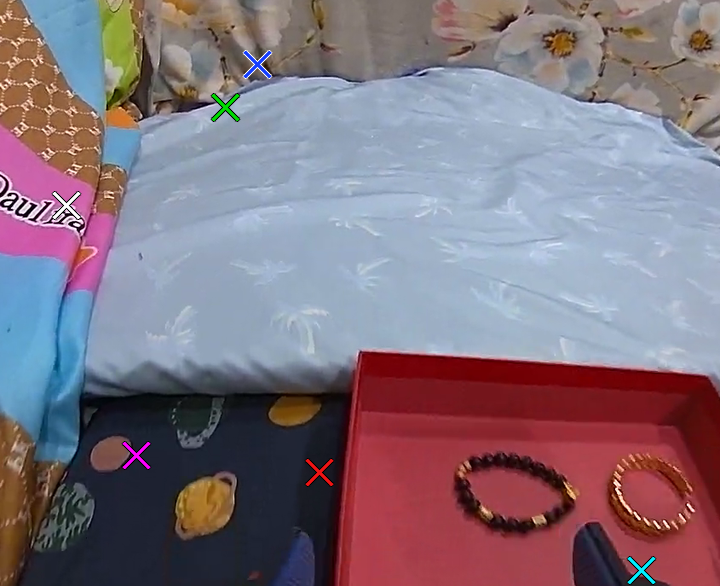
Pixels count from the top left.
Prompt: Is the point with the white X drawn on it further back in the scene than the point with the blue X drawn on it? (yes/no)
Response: no

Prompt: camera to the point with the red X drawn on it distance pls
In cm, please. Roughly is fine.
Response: ~29 centimetres

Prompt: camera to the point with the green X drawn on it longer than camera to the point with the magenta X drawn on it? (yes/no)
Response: yes

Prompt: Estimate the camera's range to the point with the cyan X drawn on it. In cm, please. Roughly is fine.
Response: ~22 centimetres

